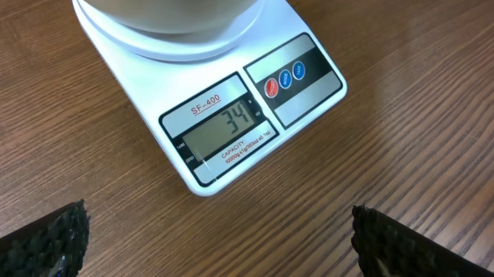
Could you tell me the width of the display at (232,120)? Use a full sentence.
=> Side to side, the width of the display at (232,120) is about 20 millimetres.
